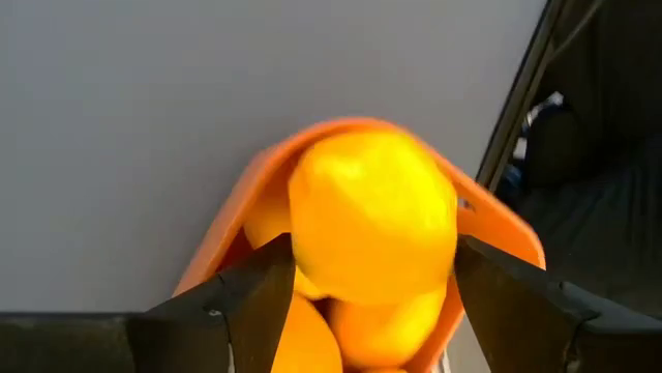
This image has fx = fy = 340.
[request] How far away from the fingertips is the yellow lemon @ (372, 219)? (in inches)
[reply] My estimate: 1.1 in.
